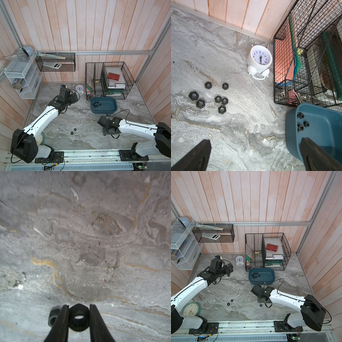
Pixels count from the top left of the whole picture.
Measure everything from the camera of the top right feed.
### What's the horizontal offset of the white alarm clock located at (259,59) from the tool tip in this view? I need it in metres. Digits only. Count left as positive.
-0.015

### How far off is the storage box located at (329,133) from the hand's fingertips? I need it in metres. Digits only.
0.422

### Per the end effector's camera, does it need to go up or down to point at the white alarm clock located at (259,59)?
up

